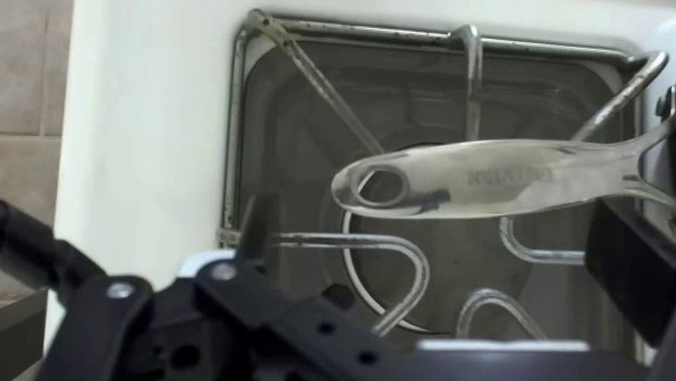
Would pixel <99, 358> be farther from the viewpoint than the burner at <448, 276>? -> no
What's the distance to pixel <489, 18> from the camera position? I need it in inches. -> 11.9 inches
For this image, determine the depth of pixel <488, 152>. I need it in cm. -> 21.2 centimeters
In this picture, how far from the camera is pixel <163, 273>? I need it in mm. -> 276 millimeters
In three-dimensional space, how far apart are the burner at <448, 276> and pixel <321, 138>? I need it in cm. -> 9.5 centimeters
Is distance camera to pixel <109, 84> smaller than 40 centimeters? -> yes
